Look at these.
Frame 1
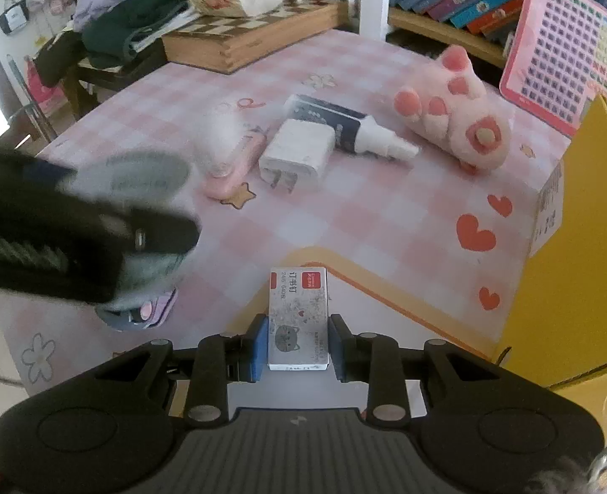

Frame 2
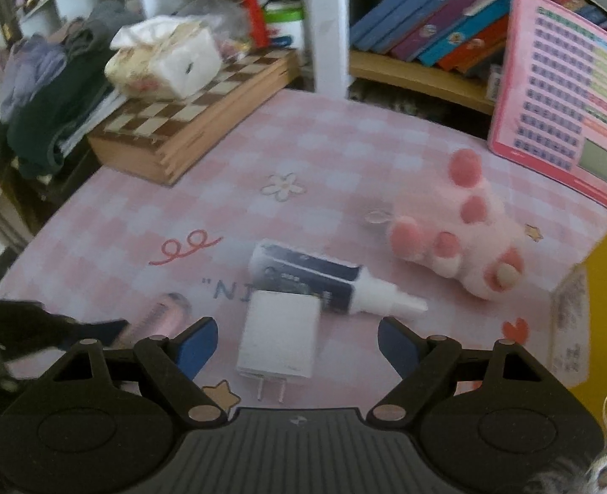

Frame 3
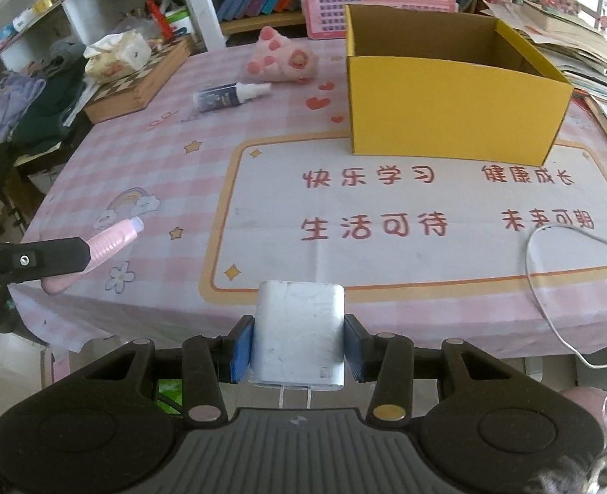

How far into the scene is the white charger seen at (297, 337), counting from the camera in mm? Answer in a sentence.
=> By my estimate, the white charger seen at (297, 337) is 128 millimeters from the camera.
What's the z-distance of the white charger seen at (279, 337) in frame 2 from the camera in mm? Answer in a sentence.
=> The camera sees the white charger seen at (279, 337) in frame 2 at a depth of 174 millimeters.
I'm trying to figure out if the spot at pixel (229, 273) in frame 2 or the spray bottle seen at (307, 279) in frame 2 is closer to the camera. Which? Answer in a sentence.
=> Of the spot at pixel (229, 273) in frame 2 and the spray bottle seen at (307, 279) in frame 2, the one in front from the camera's view is the spray bottle seen at (307, 279) in frame 2.
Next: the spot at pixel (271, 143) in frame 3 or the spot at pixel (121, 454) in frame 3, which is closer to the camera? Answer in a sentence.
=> Comparing the spot at pixel (271, 143) in frame 3 with the spot at pixel (121, 454) in frame 3, the nearer to the camera is the spot at pixel (121, 454) in frame 3.
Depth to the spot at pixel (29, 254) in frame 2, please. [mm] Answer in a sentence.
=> The spot at pixel (29, 254) in frame 2 is at a depth of 252 millimeters.
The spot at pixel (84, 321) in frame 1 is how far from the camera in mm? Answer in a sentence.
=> The depth of the spot at pixel (84, 321) in frame 1 is 173 millimeters.
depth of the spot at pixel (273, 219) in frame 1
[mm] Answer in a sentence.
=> The spot at pixel (273, 219) in frame 1 is at a depth of 214 millimeters.
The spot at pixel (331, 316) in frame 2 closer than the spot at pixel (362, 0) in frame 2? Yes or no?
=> yes
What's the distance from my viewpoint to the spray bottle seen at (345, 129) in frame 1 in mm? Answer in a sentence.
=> The spray bottle seen at (345, 129) in frame 1 is at a depth of 230 millimeters.
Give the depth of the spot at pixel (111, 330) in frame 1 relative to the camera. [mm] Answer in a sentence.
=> The range from the camera to the spot at pixel (111, 330) in frame 1 is 170 millimeters.
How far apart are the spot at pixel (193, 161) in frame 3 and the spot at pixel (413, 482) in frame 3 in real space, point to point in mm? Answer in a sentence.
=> Between the spot at pixel (193, 161) in frame 3 and the spot at pixel (413, 482) in frame 3, the distance is 392 millimeters.
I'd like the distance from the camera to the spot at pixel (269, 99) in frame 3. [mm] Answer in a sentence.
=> Relative to the camera, the spot at pixel (269, 99) in frame 3 sits at a depth of 420 millimeters.
